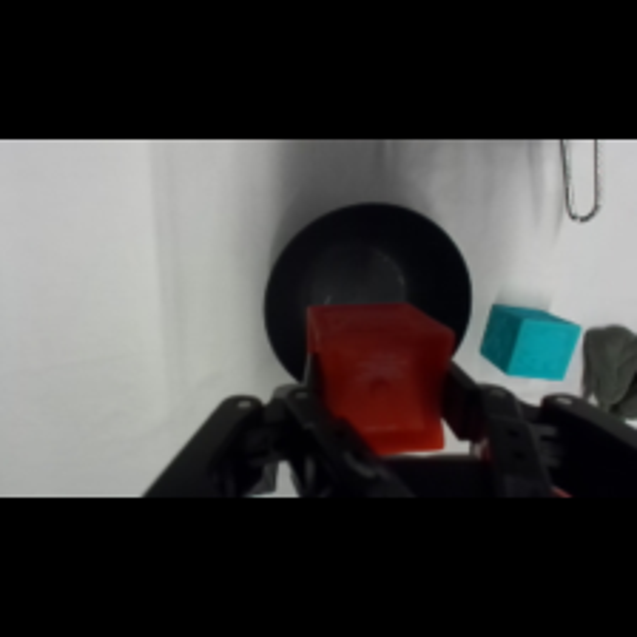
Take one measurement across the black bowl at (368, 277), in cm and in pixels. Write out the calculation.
True size ~ 16.7 cm
Opposite edges: (267, 303), (461, 262)
Size in pixels = sqrt((461 - 267)**2 + (303 - 262)**2) = 198 px
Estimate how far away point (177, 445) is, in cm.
38.9
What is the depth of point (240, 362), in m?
0.364
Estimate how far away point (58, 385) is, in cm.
36.4
